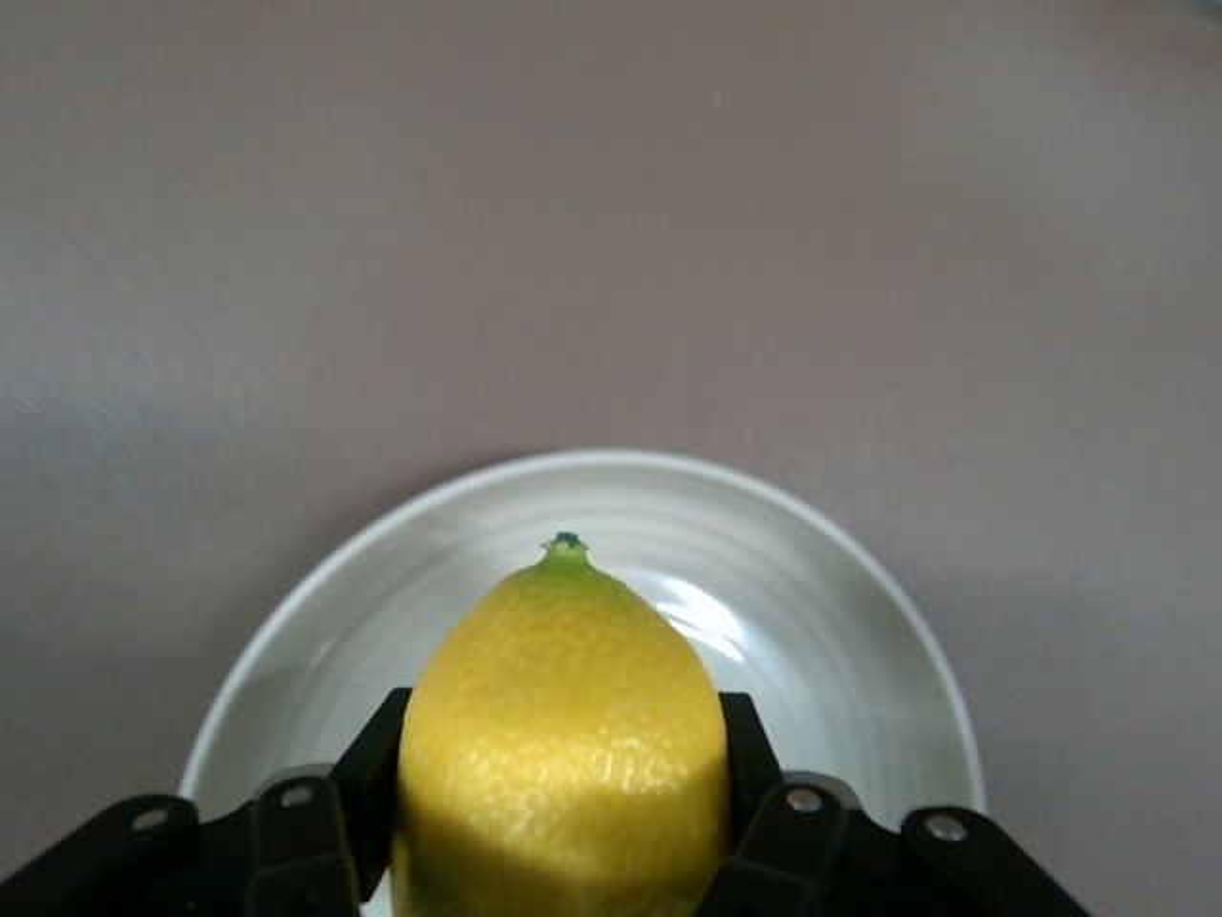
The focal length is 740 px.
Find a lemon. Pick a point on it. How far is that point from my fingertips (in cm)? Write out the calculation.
Where the fingertips would meet: pixel (570, 746), depth ≈ 16.4 cm
Lemon: pixel (564, 746), depth ≈ 10.9 cm
Forward = object depth - fingertip depth = 10.9 - 16.4 = -5.5 cm
Right of the fingertips ≈ 0.3 cm
Down from the fingertips ≈ -2.1 cm
Total distance = sqrt(forward^2 + right^2 + down^2) = sqrt((-5.5)^2 + 0.3^2 + (-2.1)^2) = 5.9 cm
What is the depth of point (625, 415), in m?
0.206
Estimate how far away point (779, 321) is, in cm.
21.6
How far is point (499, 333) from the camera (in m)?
0.201
